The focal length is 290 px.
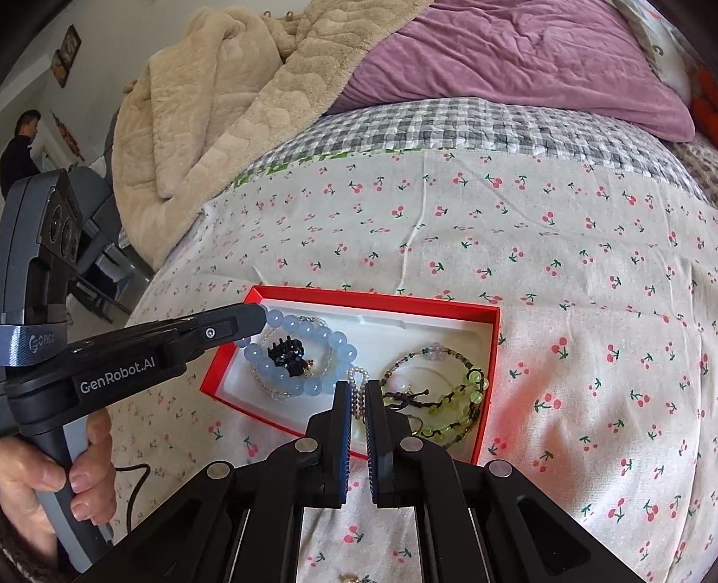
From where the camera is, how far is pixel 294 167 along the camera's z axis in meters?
0.372

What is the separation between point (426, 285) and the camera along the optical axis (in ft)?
0.745

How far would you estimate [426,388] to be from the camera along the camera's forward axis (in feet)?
0.483

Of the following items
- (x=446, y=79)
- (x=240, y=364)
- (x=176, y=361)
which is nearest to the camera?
(x=176, y=361)

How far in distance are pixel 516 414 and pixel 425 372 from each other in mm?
69

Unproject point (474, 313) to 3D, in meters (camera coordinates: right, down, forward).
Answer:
(0.064, 0.012, 0.149)

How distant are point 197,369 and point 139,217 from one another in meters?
0.639

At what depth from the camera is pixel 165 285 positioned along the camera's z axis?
0.393m

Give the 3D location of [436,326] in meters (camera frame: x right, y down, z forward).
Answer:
(0.045, 0.020, 0.161)

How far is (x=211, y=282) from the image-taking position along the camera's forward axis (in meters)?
0.333

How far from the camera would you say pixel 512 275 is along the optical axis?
0.202 m

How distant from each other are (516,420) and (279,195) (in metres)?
0.375

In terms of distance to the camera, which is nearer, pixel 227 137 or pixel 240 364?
pixel 240 364

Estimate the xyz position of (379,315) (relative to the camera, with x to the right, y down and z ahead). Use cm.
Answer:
(1.3, 1.5, 17.8)

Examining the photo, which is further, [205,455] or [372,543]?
[205,455]

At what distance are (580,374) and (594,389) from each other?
0.015 m

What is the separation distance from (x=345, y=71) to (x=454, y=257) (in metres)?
0.447

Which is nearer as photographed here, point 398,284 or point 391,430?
point 391,430

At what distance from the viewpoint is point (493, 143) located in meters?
0.274

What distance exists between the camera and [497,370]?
0.173 m

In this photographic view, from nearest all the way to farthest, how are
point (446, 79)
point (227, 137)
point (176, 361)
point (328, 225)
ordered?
point (176, 361) → point (328, 225) → point (446, 79) → point (227, 137)

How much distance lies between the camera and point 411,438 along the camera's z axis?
78mm

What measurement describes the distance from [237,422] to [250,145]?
0.487 metres
